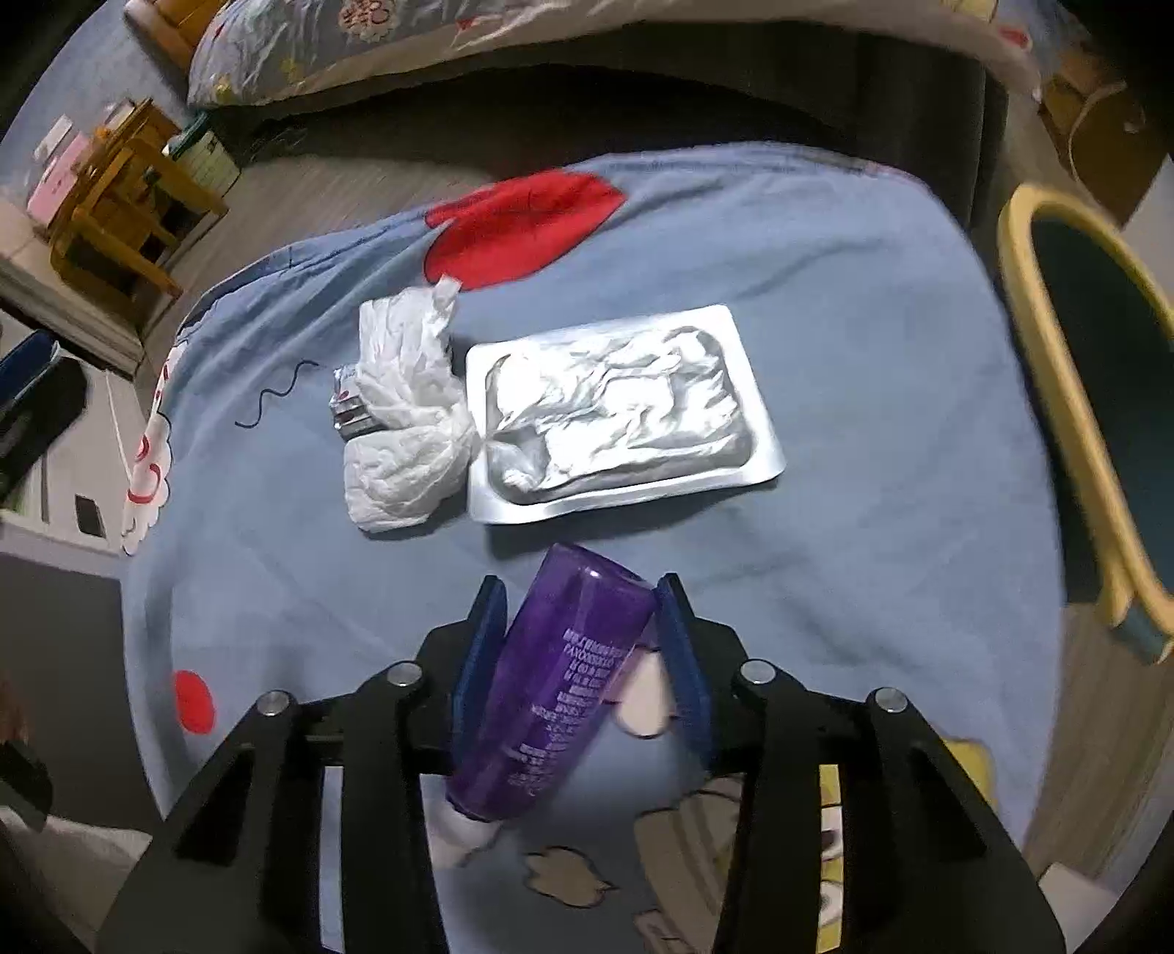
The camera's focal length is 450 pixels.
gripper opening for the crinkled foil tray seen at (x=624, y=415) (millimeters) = 95
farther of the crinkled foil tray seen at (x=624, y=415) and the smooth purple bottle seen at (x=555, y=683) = crinkled foil tray
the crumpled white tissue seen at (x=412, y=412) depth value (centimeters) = 15
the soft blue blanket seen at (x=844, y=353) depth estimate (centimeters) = 14
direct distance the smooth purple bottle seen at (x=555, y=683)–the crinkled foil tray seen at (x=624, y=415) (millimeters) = 79
